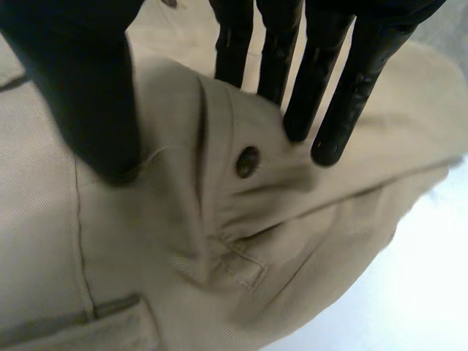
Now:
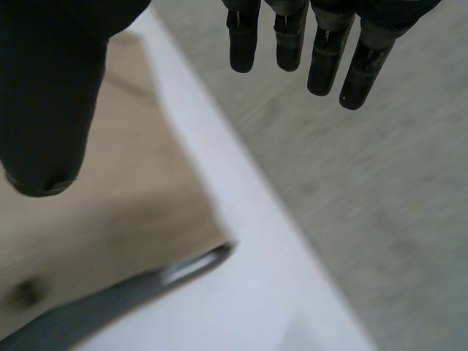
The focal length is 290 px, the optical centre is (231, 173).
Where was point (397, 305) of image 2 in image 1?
out of view
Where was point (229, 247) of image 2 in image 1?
out of view
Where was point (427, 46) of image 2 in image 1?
out of view
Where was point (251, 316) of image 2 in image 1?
out of view
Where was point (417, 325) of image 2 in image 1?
out of view
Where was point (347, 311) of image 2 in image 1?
out of view
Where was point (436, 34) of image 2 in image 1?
out of view
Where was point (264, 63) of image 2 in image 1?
out of view
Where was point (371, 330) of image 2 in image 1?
out of view
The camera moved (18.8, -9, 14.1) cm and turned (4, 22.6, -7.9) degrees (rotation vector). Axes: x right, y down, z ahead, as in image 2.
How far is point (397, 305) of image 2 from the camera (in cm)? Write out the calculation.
Same point in image 1: out of view, so can't triangulate
Estimated depth ~ 53.0 cm
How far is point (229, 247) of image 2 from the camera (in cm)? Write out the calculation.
Same point in image 1: out of view, so can't triangulate
Estimated depth ~ 42.7 cm
